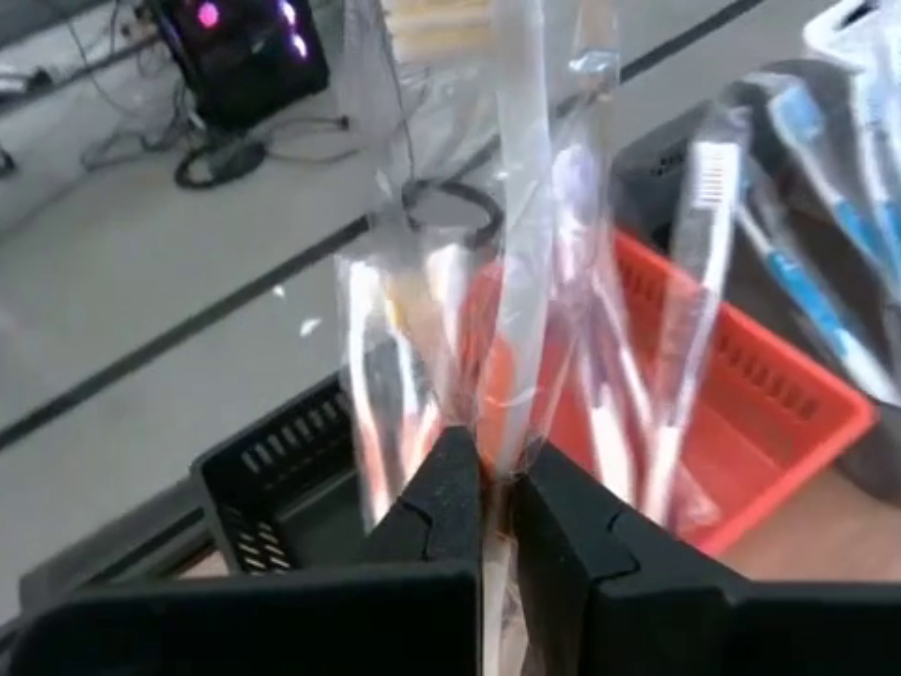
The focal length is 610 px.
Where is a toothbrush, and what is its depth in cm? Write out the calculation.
Pixel: (717, 158)
Edges: (663, 328), (709, 335)
Size in pixels = sqrt((709 - 663)**2 + (335 - 328)**2) = 47 px
Real size ~ 1.8 cm
Distance = focal length * real size / size in pixels = 610 * 1.8 / 47 = 23.4 cm
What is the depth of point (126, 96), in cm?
250.8
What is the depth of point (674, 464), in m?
0.238
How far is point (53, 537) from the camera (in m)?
1.272
